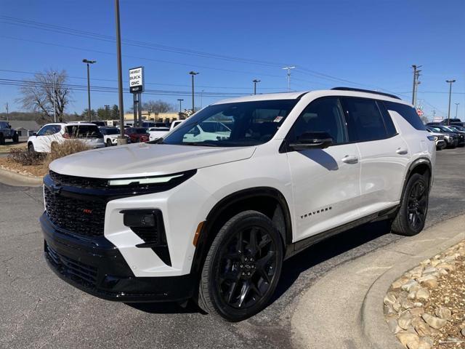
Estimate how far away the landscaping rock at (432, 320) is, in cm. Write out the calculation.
Edge pixels: (421, 316), (445, 324)
Actual size ~ 18.6 cm
Size in pixels = sqrt((445 - 421)**2 + (324 - 316)**2) = 25 px
Focal length ~ 390 px
Depth = focal length * actual size / size in pixels = 390 * 18.6 / 25 = 290.2 cm
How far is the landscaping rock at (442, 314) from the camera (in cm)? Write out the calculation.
Edge pixels: (434, 313), (451, 313)
Actual size ~ 13.0 cm
Size in pixels = 451 - 434 = 17 px
Depth = focal length * actual size / size in pixels = 390 * 13.0 / 17 = 298.2 cm
